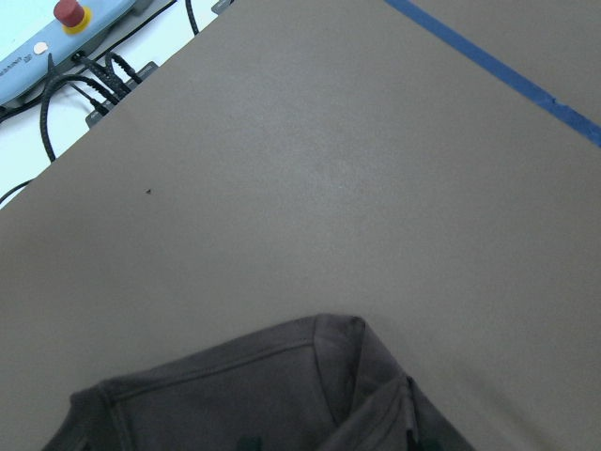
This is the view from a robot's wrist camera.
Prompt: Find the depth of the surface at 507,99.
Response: Maybe 0.264 meters.

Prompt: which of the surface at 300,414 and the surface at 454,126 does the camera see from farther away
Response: My answer is the surface at 454,126.

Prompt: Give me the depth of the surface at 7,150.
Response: Close to 0.479 meters.

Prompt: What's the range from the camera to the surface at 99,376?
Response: The depth is 0.264 meters.

